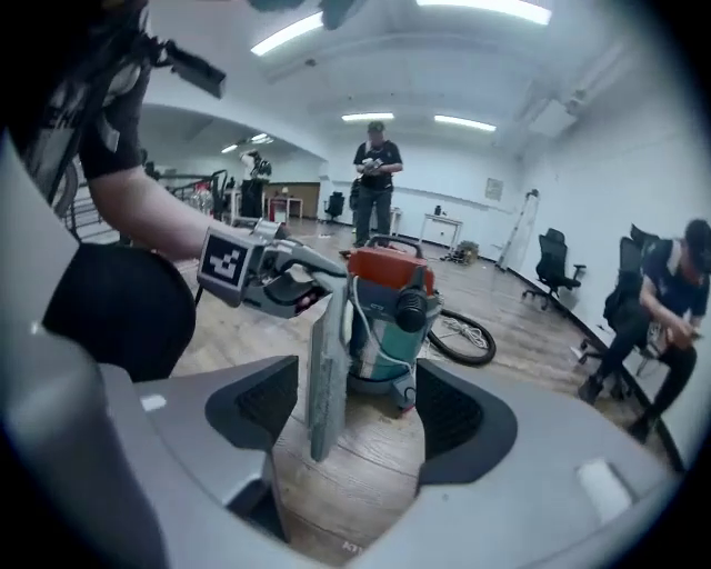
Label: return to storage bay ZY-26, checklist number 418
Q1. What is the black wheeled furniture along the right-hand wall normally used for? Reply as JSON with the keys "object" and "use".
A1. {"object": "office chair", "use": "sitting on"}

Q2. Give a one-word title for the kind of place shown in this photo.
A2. Workspace

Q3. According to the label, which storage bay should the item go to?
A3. Bay ZY-26

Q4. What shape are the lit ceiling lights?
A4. Long, narrow strips

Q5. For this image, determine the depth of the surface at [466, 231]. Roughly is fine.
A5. I'd say 434 centimeters.

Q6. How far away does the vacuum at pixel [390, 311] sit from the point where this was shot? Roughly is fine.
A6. It's about 35 centimeters away.

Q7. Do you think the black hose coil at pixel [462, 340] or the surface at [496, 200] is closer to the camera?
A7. It looks like the black hose coil at pixel [462, 340] is nearer.

